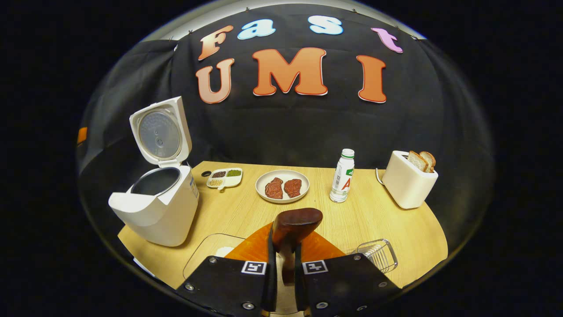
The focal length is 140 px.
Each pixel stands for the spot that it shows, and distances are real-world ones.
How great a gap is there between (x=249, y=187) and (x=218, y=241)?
0.959 feet

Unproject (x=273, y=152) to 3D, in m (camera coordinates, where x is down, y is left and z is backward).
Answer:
(-0.053, 0.048, -0.780)

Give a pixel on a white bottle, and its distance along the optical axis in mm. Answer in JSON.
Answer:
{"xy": [342, 176], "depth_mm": 392}

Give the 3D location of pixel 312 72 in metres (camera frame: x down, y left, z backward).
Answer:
(-0.464, -0.141, -0.528)

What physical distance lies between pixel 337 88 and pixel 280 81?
26.8 cm

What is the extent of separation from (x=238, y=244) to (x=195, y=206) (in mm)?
212

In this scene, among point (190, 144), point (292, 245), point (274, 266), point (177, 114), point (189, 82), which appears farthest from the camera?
point (189, 82)

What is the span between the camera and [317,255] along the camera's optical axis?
7.8cm

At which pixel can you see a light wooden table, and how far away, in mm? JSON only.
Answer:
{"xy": [387, 229], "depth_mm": 276}

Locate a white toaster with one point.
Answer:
(409, 180)

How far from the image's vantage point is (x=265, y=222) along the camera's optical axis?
1.234 ft

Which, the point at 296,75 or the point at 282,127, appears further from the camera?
the point at 282,127

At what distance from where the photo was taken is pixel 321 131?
66.2cm

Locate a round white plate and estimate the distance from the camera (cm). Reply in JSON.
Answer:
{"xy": [282, 197], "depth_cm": 48.2}

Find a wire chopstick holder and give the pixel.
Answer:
[378,255]

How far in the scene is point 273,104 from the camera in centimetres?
64.7

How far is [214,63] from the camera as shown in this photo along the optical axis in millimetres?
581

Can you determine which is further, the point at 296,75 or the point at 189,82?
the point at 189,82

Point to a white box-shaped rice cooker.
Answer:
(154, 207)

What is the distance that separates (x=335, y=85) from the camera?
1.767 feet

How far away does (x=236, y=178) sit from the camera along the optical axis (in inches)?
23.95

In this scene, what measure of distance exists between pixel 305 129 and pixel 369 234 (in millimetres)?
578

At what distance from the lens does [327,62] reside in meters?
0.487
